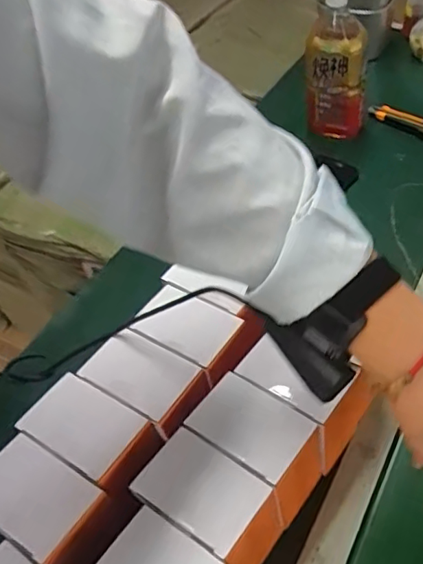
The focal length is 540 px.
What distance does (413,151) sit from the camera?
0.841 meters

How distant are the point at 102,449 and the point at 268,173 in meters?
0.280

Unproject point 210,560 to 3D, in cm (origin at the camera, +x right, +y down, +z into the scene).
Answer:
(0.1, 20.0, 39.2)

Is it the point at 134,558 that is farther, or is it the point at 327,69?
the point at 327,69

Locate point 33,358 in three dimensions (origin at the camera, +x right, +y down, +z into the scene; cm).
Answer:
(-17.8, 7.9, 59.9)

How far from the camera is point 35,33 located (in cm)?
27.6

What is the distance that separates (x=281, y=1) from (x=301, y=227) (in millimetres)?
1458

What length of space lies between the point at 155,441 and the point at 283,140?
270 mm

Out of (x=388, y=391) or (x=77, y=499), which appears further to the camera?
(x=77, y=499)

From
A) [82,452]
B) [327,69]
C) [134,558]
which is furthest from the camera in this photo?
[327,69]

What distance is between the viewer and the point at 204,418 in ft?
1.540

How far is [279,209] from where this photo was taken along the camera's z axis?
32.0 cm

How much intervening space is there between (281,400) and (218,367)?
0.071 m

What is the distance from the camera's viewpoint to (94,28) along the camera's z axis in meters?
0.289

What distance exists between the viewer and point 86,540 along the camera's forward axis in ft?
1.393

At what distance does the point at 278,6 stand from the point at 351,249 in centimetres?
144.4

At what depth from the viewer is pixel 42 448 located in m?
0.480

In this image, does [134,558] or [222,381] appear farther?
[222,381]

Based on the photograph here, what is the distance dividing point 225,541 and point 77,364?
228mm

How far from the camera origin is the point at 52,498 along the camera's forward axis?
44.8 cm

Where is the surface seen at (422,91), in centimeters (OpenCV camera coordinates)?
(41.5, -37.5, 101.6)

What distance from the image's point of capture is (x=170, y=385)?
496 millimetres

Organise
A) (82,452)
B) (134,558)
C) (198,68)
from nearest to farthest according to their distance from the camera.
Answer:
1. (198,68)
2. (134,558)
3. (82,452)
